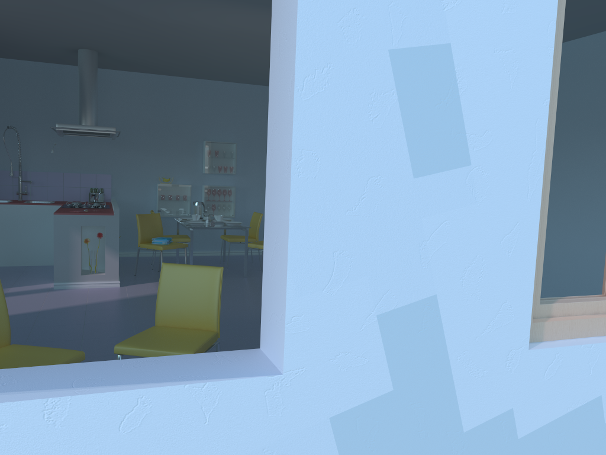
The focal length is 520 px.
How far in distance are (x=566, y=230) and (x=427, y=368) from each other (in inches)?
141

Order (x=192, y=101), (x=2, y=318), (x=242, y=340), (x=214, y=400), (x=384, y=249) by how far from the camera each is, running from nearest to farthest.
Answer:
(x=214, y=400) < (x=384, y=249) < (x=2, y=318) < (x=242, y=340) < (x=192, y=101)

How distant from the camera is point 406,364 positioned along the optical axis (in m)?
1.39

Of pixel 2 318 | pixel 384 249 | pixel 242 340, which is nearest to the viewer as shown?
pixel 384 249

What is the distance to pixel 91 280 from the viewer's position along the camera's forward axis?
526 centimetres

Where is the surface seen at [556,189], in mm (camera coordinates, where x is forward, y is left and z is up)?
(4594, -2220, 329)

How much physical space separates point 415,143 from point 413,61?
0.20 m

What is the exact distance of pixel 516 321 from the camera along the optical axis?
1.51m

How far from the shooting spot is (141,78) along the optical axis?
279 inches

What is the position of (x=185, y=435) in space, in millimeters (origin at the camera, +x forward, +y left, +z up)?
(1195, 267, -472)

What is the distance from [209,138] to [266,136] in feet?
2.77

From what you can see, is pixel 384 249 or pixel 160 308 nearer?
pixel 384 249

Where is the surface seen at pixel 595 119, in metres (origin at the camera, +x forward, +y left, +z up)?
(4.33, -2.41, 0.89)

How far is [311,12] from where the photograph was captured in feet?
3.93

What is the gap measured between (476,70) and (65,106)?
21.5ft

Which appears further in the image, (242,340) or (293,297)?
(242,340)

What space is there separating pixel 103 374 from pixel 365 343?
25.0 inches

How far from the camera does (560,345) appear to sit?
63.0 inches

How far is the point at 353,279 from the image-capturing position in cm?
131

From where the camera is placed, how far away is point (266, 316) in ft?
4.60

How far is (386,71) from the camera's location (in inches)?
50.5

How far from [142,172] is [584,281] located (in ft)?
18.1

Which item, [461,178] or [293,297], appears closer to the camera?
[293,297]
